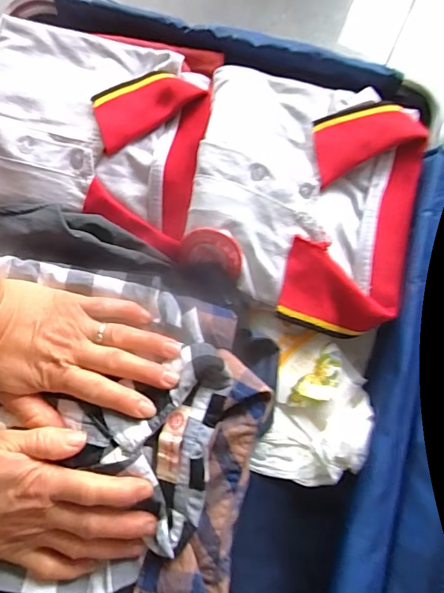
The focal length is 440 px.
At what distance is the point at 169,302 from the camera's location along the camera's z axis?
0.342 m

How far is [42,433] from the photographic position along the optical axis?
302 millimetres

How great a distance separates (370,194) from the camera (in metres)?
0.411

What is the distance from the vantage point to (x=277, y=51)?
41.8 cm

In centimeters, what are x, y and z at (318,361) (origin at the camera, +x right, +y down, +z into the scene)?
(8.7, 5.9, 39.9)

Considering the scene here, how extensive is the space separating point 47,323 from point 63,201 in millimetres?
118

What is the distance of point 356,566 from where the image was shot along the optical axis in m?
0.352

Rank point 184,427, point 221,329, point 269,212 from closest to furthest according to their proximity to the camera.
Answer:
point 184,427
point 221,329
point 269,212

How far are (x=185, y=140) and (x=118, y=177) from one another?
2.62 inches

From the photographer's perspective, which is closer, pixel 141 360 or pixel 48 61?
pixel 141 360

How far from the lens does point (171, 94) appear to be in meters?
0.380

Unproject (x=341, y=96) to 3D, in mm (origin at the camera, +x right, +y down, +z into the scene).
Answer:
(112, -186, 412)

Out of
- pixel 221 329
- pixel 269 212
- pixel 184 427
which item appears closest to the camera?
pixel 184 427

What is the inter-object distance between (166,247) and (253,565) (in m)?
0.280

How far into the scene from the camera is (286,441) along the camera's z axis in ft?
1.276

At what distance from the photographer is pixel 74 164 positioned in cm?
38.0

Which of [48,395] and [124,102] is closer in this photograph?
[48,395]

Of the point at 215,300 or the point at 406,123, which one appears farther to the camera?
the point at 406,123

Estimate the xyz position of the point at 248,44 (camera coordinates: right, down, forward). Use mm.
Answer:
(25, -239, 419)

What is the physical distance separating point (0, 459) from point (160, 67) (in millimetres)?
341

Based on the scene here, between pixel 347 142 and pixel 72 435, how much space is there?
1.092 feet

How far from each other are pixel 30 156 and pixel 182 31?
190 mm

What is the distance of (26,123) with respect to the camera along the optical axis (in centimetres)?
37.6
